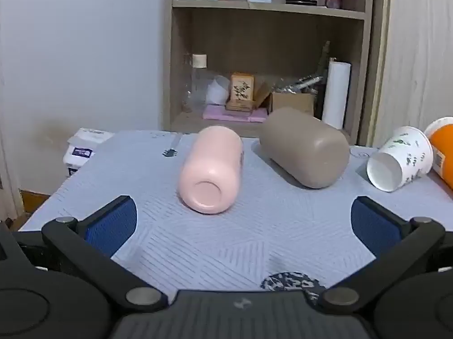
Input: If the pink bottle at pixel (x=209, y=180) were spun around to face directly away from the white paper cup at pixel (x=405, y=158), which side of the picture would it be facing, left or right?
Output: Left
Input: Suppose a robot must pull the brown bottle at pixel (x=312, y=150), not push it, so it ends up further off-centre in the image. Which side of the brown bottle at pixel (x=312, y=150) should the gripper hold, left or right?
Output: Right
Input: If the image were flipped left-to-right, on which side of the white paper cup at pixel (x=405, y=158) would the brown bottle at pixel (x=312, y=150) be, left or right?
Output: Right
